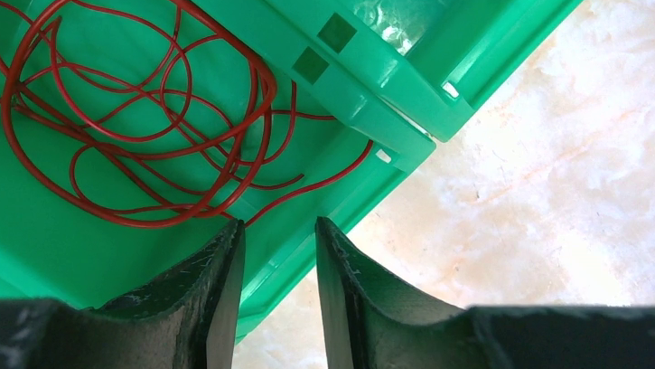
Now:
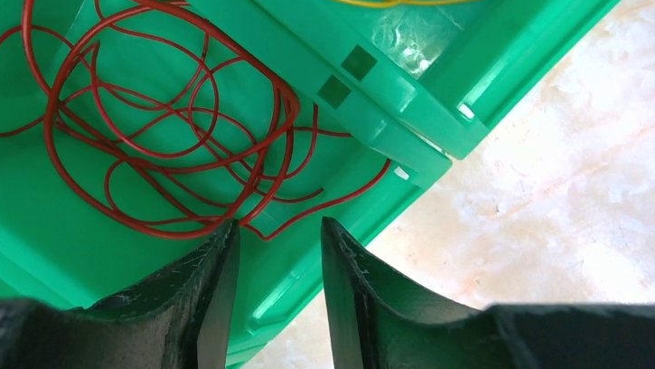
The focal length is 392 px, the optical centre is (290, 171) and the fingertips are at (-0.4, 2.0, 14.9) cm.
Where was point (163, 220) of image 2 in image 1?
[135, 208]
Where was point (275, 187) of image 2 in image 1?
[252, 172]
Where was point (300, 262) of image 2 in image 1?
[279, 251]
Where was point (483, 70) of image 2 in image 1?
[468, 47]
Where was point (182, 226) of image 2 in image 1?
[154, 215]
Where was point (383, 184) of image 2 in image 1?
[364, 167]
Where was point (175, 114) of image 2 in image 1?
[147, 96]
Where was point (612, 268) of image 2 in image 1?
[589, 254]
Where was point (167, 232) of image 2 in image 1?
[139, 221]
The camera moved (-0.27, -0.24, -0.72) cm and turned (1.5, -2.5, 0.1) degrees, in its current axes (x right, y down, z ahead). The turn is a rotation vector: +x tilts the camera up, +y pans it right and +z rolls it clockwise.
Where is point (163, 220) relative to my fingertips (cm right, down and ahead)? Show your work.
Same point in image 1: (135, 208)
Lens distortion: small
Corrected for the turn = (135, 208) rotated by (-1.5, 2.5, -0.1) degrees = (154, 218)
Parallax in x = 154 - 163 = -9 px, too small to triangulate
Estimated depth: about 19.0 cm
Right of the camera = (x - centre x) * depth / focal length = (163 - 290) * 19.0 / 392 = -6.2 cm
Down from the camera = (y - centre y) * depth / focal length = (220 - 171) * 19.0 / 392 = 2.4 cm
From the fingertips = (right, down, depth) - fingertips = (-6.2, 2.4, 19.0) - (-0.4, 2.0, 14.9) = (-5.8, 0.4, 4.1) cm
Between the fingers? no
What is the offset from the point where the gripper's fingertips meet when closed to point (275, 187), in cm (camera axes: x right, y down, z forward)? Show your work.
Same point in image 1: (252, 172)
Lens distortion: small
Corrected for the turn = (252, 172) rotated by (-1.5, 2.5, -0.1) degrees = (269, 182)
Parallax in x = 269 - 275 = -6 px, too small to triangulate
Estimated depth: about 17.5 cm
Right of the camera = (x - centre x) * depth / focal length = (275 - 290) * 17.5 / 392 = -0.7 cm
Down from the camera = (y - centre y) * depth / focal length = (187 - 171) * 17.5 / 392 = 0.7 cm
From the fingertips = (right, down, depth) - fingertips = (-0.7, 0.7, 17.5) - (-0.4, 2.0, 14.9) = (-0.3, -1.3, 2.6) cm
Between the fingers? no
